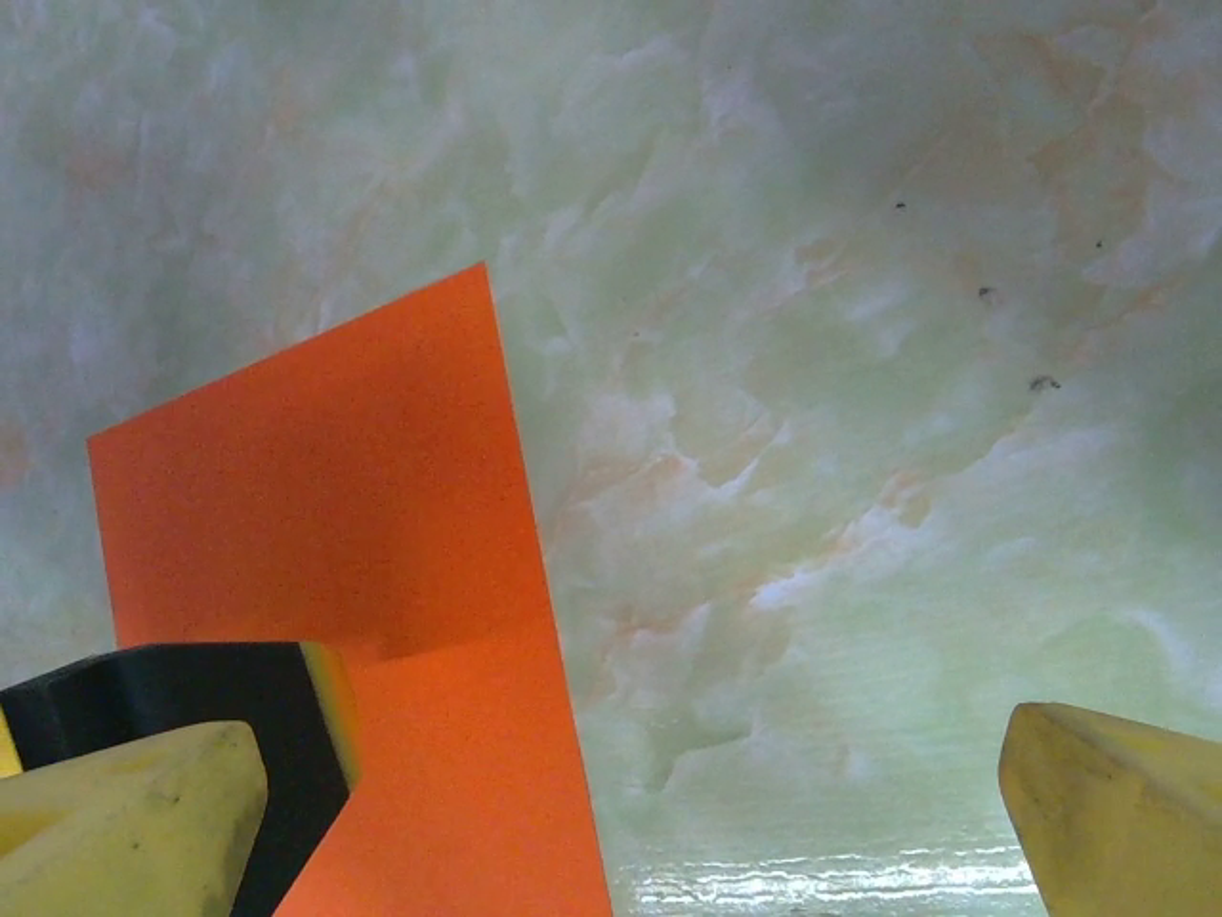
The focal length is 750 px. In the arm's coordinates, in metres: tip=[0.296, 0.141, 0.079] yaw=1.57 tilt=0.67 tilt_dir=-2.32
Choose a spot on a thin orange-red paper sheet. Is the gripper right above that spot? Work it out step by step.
Thin orange-red paper sheet: at (333, 495)
Spot straight below the gripper: (795, 636)
Gap right in the picture: about -0.134 m
Gap up in the picture: about 0.029 m
Picture right, in the arm's axes = (cos(yaw), sin(yaw)) = (cos(1.57), sin(1.57)) = (0.001, 1.000)
Picture up, in the arm's axes = (-sin(yaw), cos(yaw)) = (-1.000, 0.001)
Move = gap right * picture right + gap up * picture up = -0.134 * (0.001, 1.000) + 0.029 * (-1.000, 0.001) = (-0.029, -0.134) m
Goal = tip + move = (0.296, 0.141) + (-0.029, -0.134) = (0.267, 0.007) m
Length of the move = sqrt((-0.029)^2 + (-0.134)^2) = 0.137 m
Lined up (within 0.02 m)? 0.137 >= 0.02, so no
